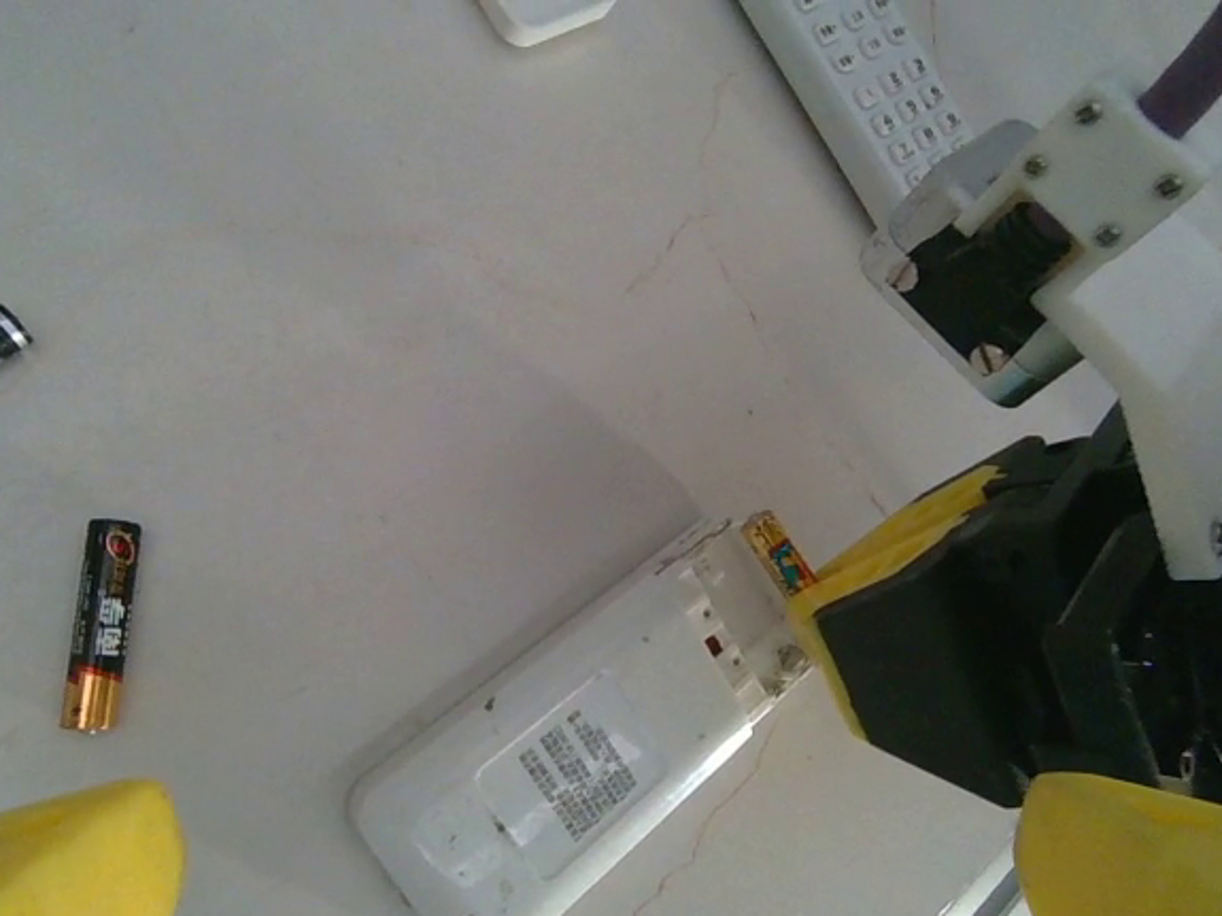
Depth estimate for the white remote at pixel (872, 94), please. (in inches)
Looks like 10.4 in.
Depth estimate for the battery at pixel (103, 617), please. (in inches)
Looks like 6.7 in.
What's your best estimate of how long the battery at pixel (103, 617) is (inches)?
1.7 in or so.
